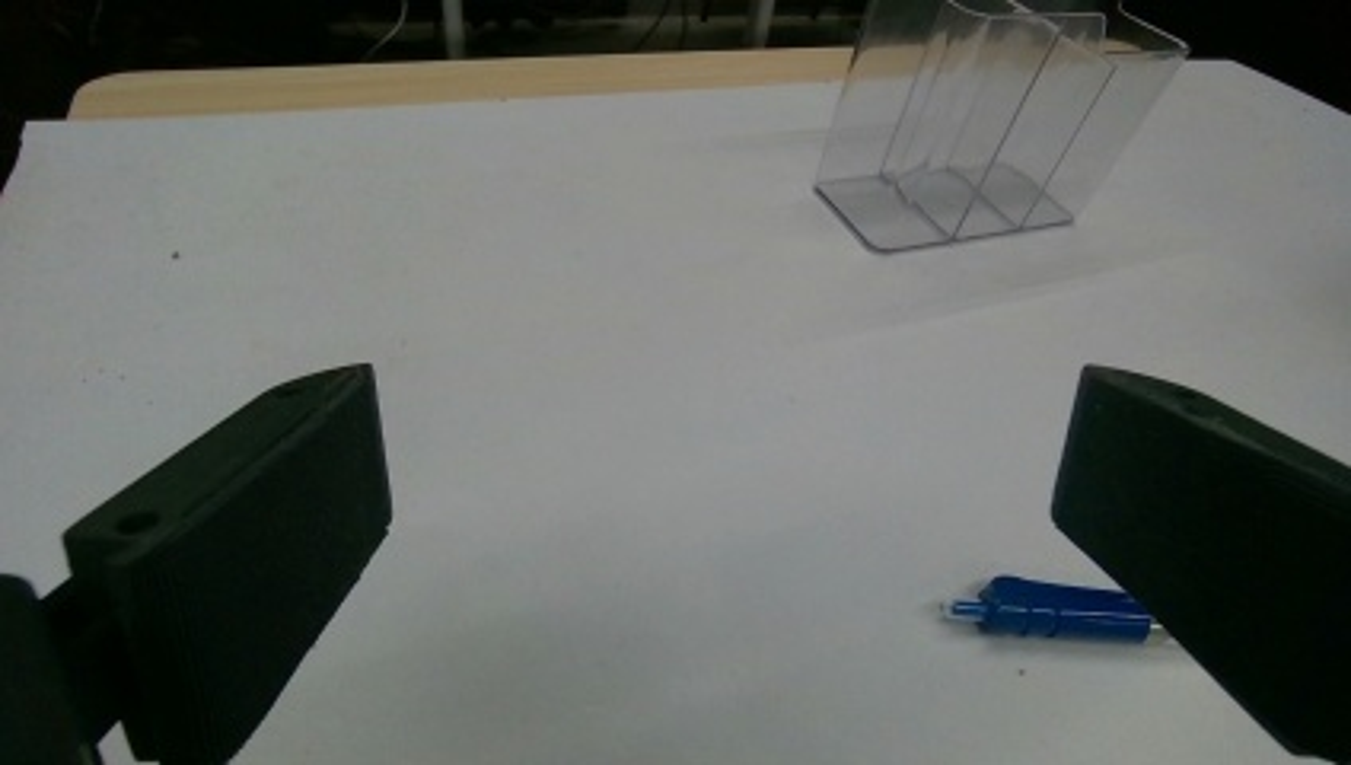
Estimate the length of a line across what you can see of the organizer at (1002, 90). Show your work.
Real size ~ 13.4 cm
Edges: (833, 125), (1135, 125)
Size in the image = 1135 - 833 = 302 px
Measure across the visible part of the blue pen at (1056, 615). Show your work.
Real size ~ 1.4 cm
Edges: (1055, 634), (1058, 584)
Size in the image = sqrt((1058 - 1055)**2 + (634 - 584)**2) = 50 px
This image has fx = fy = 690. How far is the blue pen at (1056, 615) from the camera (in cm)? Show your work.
Distance = focal length * real size / size in the image = 690 * 1.4 / 50 = 19.3 cm
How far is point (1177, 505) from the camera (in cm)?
7.6
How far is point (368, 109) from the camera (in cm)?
33.8
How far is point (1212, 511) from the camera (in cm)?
7.2
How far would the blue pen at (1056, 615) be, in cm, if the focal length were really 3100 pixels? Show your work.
Distance = focal length * real size / size in the image = 3100 * 1.4 / 50 = 86.8 cm
